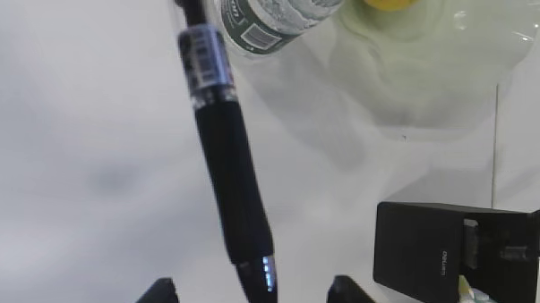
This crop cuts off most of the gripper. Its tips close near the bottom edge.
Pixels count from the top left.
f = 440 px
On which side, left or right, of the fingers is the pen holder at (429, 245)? right
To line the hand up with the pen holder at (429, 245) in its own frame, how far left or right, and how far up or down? right by 13.9 centimeters / down by 9.9 centimeters
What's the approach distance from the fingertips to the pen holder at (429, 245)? 18.8 centimeters
